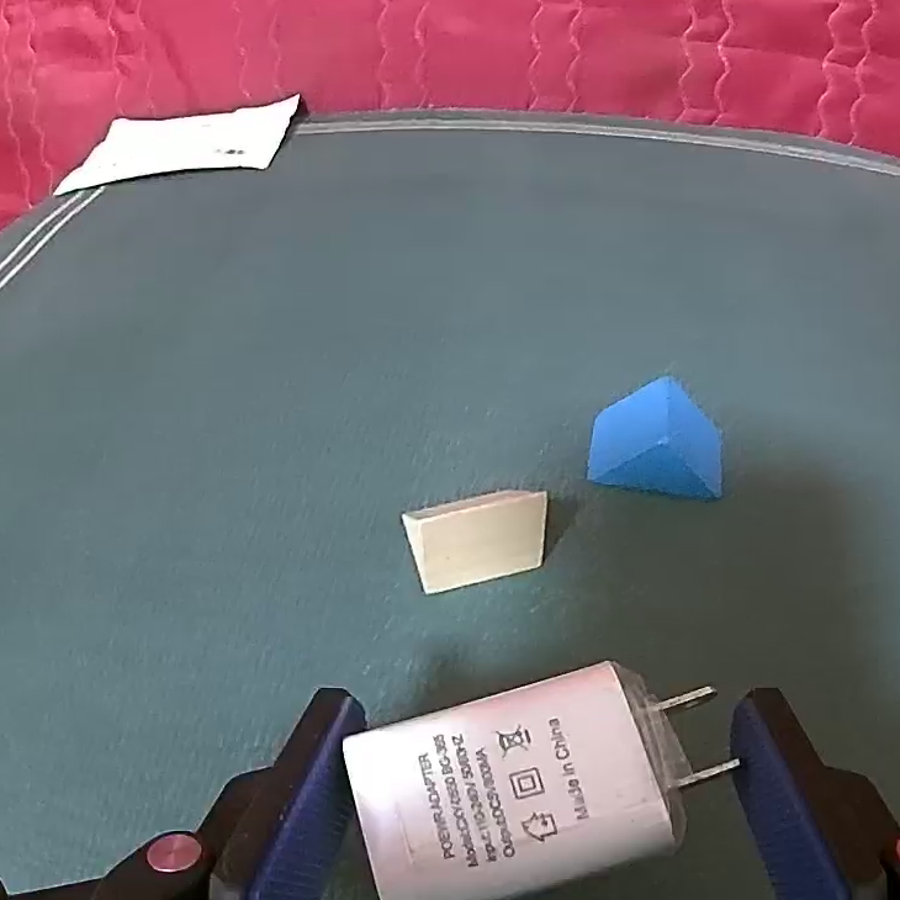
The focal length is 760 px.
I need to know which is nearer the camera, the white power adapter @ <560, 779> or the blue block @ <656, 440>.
The white power adapter

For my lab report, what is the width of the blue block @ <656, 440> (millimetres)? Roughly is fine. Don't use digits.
Thirty-seven millimetres

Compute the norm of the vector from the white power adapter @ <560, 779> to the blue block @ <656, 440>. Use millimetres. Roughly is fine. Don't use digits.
One hundred seventeen millimetres

